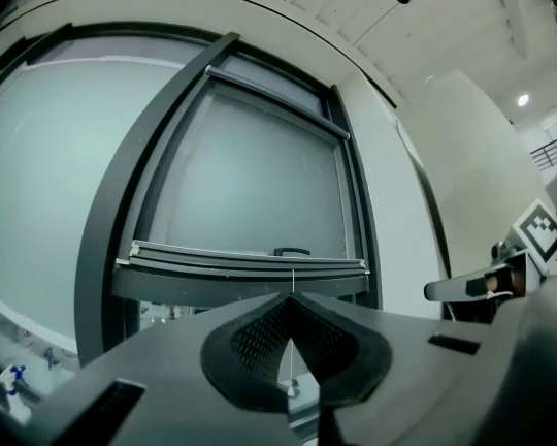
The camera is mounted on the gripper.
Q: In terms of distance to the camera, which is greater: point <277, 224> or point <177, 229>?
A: I think point <277, 224>.
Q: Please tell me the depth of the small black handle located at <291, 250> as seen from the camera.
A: Maybe 51.1cm.
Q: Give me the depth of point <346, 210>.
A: The camera is 72.6cm from point <346, 210>.
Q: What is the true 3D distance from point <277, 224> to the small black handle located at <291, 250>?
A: I'd say 10.7cm.
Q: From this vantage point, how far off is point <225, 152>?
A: Around 53.6cm.
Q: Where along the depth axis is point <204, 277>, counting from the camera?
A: About 34.8cm from the camera.
